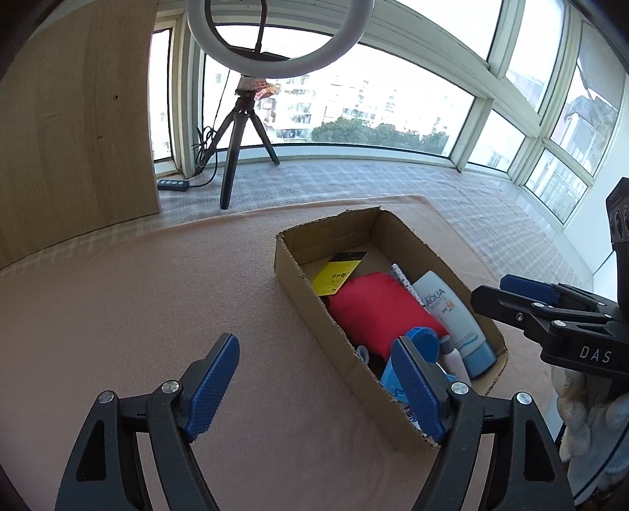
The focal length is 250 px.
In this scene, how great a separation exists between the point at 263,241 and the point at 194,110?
0.287m

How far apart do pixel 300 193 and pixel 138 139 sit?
30.1cm

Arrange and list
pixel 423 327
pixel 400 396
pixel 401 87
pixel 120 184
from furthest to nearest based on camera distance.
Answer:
pixel 401 87, pixel 120 184, pixel 423 327, pixel 400 396

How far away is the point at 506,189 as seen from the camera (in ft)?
2.875

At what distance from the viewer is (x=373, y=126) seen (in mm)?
605

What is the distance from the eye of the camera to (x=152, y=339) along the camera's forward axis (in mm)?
210

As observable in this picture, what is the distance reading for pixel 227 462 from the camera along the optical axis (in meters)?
0.146

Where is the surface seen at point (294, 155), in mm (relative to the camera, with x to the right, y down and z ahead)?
(-46, -232, 534)

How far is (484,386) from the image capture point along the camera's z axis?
0.180 m

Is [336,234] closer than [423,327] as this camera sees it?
No

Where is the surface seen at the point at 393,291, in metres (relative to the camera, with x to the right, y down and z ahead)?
(0.087, 0.039, 0.261)

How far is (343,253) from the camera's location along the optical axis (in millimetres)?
329

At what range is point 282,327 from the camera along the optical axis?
0.254 meters

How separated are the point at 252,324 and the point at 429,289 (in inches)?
8.32

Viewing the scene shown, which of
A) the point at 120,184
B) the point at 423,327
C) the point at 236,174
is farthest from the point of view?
the point at 236,174

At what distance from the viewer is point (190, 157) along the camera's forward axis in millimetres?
400

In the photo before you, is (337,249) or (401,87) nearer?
(337,249)

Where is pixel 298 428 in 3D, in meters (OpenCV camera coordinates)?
(-0.015, 0.156, 0.182)

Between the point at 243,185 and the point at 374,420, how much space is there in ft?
1.380

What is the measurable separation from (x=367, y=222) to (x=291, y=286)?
0.148m

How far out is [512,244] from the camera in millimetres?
511

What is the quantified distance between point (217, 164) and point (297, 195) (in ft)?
0.641

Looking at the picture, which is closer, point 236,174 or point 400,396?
point 400,396
